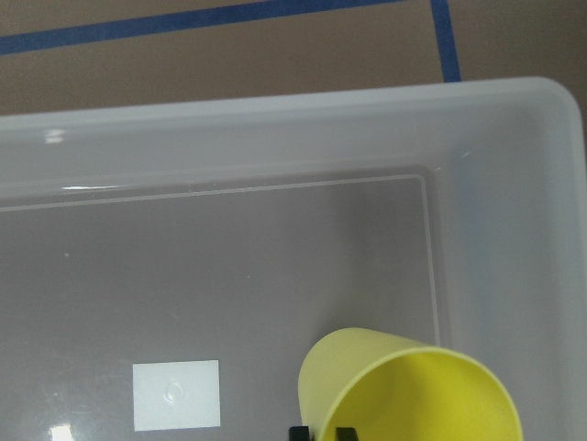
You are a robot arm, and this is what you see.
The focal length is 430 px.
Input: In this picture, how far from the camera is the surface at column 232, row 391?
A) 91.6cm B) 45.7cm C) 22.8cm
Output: C) 22.8cm
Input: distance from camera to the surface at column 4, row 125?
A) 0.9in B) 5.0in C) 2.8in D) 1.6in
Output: B) 5.0in
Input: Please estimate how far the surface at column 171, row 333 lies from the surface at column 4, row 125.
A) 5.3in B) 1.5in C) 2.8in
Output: A) 5.3in
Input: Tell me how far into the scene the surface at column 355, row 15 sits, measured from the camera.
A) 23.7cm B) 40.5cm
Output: A) 23.7cm
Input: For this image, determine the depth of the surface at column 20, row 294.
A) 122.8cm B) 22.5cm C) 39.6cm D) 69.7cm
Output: B) 22.5cm
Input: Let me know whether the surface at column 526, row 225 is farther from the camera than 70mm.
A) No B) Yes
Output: B) Yes
